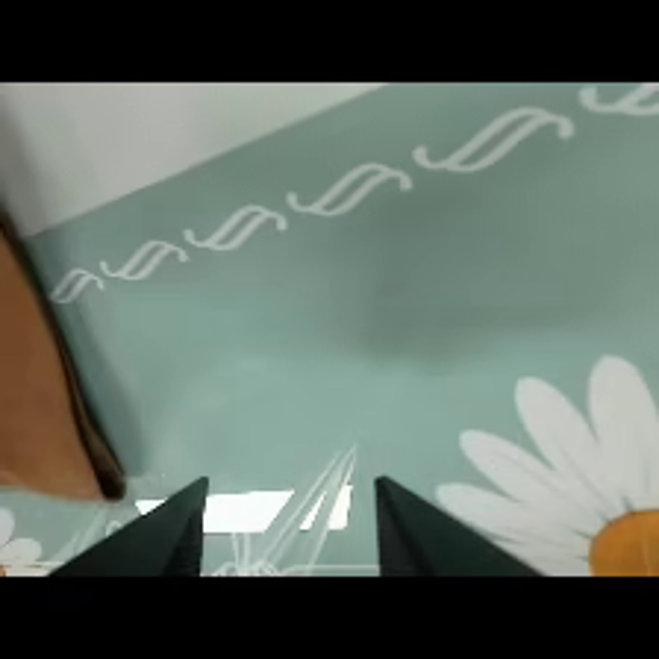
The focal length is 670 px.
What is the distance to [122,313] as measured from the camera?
0.23 metres

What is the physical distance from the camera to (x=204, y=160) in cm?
18.4

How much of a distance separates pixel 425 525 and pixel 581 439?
51 mm

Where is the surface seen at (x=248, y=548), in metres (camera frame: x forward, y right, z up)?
(0.262, -0.015, -0.071)

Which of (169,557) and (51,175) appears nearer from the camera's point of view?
(169,557)

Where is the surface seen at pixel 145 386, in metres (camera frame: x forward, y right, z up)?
(0.243, -0.051, -0.007)

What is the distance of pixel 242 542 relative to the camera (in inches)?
10.31

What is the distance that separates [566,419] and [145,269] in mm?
132

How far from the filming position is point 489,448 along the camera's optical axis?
190 mm

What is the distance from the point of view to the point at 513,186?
0.500ft

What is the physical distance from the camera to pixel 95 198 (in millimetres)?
209

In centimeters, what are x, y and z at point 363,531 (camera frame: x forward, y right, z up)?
(22.9, 2.6, -5.6)

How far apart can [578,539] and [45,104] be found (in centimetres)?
19.9

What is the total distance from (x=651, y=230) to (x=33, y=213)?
0.18 metres

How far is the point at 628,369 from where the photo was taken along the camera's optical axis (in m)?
0.16

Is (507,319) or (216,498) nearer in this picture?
(507,319)

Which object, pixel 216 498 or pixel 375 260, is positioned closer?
pixel 375 260

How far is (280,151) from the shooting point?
17.3 centimetres

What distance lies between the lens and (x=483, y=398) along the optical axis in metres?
0.18

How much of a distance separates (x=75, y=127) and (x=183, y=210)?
0.04 m
